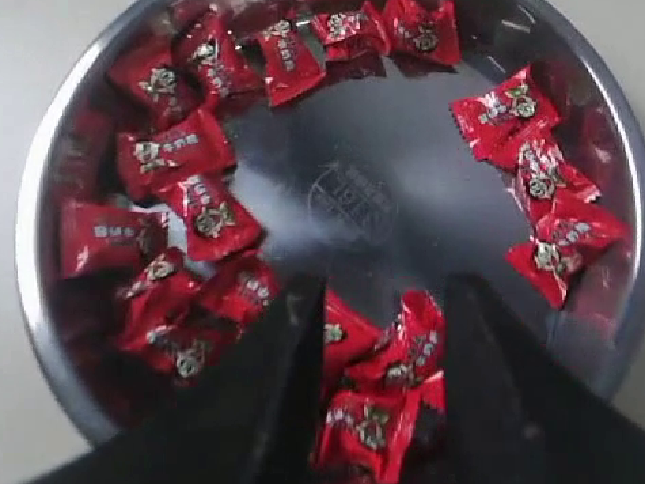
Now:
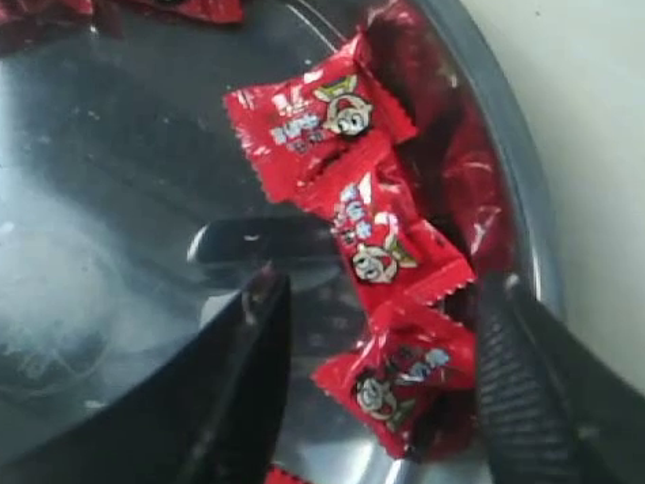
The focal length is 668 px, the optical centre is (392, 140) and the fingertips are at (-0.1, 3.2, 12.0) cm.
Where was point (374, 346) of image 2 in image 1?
[542, 231]
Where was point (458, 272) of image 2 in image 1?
[591, 191]
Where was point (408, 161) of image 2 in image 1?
[557, 137]
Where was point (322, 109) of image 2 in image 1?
[509, 102]
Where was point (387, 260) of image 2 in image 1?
[549, 182]
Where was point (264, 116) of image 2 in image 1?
[475, 108]
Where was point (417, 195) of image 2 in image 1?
[563, 154]
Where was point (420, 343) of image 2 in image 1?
[572, 221]
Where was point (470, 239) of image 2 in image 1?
[597, 174]
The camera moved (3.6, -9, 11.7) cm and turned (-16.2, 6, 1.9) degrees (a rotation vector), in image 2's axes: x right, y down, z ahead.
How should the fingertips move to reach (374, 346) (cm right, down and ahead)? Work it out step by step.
In image 1: (542, 231)
Lens distortion: small
Without the rotation = (542, 231) rotated by (16.2, -6, -1.9) degrees = (470, 37)
Parallax in y = 37 - 346 = -309 px
Pixels from centre = 37 - 140 = -103 px
Depth = (focal length * move down - pixels from centre * move ahead) / parallax = (668 * (-9) - (-103) * 11.7) / (-309) = (-6012 - (-1205.1)) / (-309) = -4806.9 / (-309) = 15.6 cm
Right of the camera = (x - centre x) * depth / focal length = (374 - 392) * 15.6 / 668 = -0.4 cm
Down from the camera = (y - centre y) * depth / focal length = (346 - 140) * 15.6 / 668 = 4.8 cm
Offset = (right, down, depth) - fingertips = (-0.4, 4.8, 15.6) - (-0.1, 3.2, 12.0) = (-0.3, 1.6, 3.6) cm
Between the fingers? no
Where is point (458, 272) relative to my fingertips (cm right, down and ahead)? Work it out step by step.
In image 1: (591, 191)
Lens distortion: small
Without the rotation = (591, 191) rotated by (16.2, -6, -1.9) degrees = (518, -4)
Parallax in y = -4 - 272 = -276 px
Pixels from centre = -4 - 140 = -144 px
Depth = (focal length * move down - pixels from centre * move ahead) / parallax = (668 * (-9) - (-144) * 11.7) / (-276) = (-6012 - (-1684.8)) / (-276) = -4327.2 / (-276) = 15.7 cm
Right of the camera = (x - centre x) * depth / focal length = (458 - 392) * 15.7 / 668 = 1.6 cm
Down from the camera = (y - centre y) * depth / focal length = (272 - 140) * 15.7 / 668 = 3.1 cm
Offset = (right, down, depth) - fingertips = (1.6, 3.1, 15.7) - (-0.1, 3.2, 12.0) = (1.7, -0.1, 3.7) cm
Between the fingers? no
